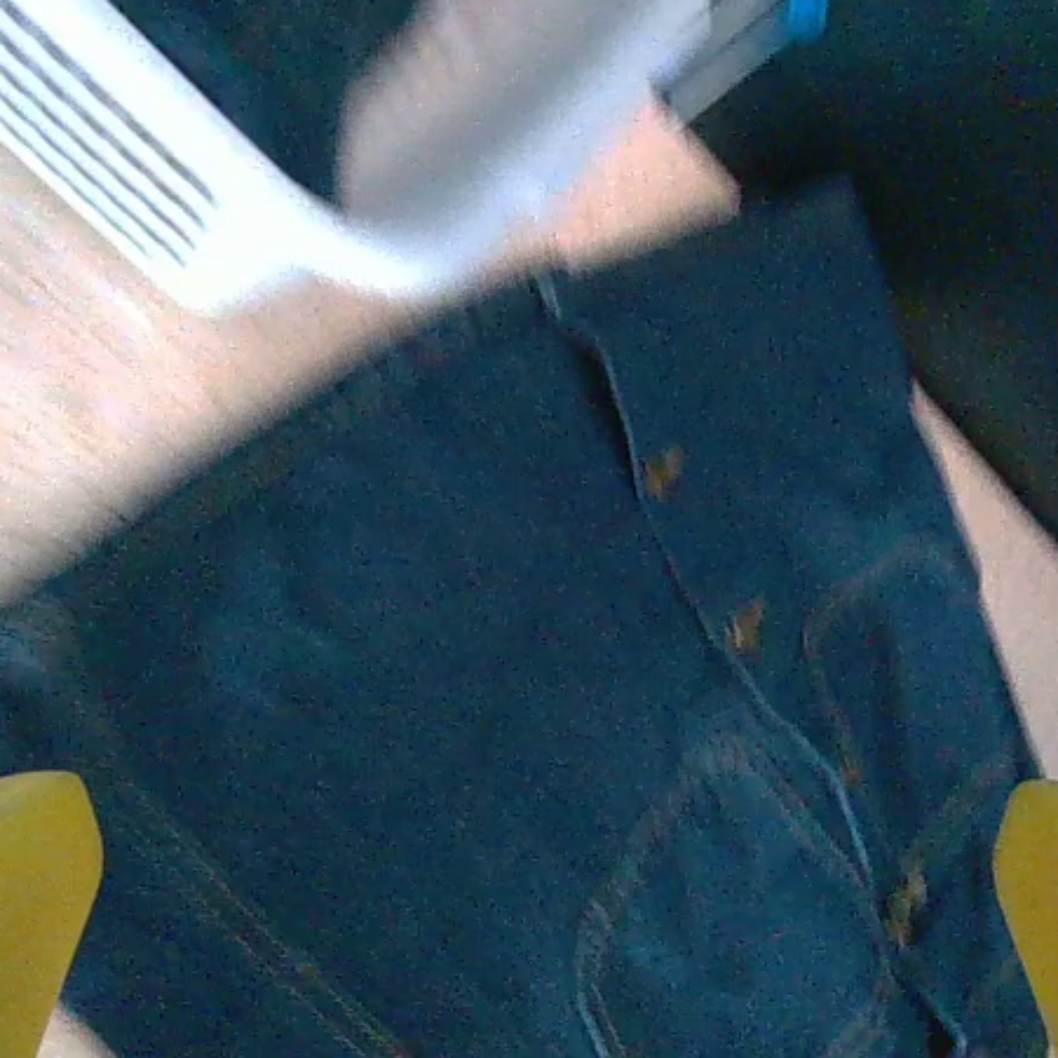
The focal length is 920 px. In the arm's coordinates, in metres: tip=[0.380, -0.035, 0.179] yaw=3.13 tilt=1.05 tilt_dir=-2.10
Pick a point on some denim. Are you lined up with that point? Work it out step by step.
Denim: pixel (543, 704)
Where the gripper would land if lowered straight down: (80, 842)
Error right in the image: about 0.135 m
Error up in the image: about 0.046 m
Image right, in the arm's axes = (cos(yaw), sin(yaw)) = (cos(3.13), sin(3.13)) = (-1.000, 0.012)
Image up, in the arm's axes = (-sin(yaw), cos(yaw)) = (-0.012, -1.000)
Move = error right * image right + error up * image up = 0.135 * (-1.000, 0.012) + 0.046 * (-0.012, -1.000) = (-0.136, -0.044) m
Target = tip + move = (0.380, -0.035) + (-0.136, -0.044) = (0.244, -0.079) m
Length of the move = sqrt((-0.136)^2 + (-0.044)^2) = 0.143 m
Lined up (within 0.02 m)? 0.143 >= 0.02, so no
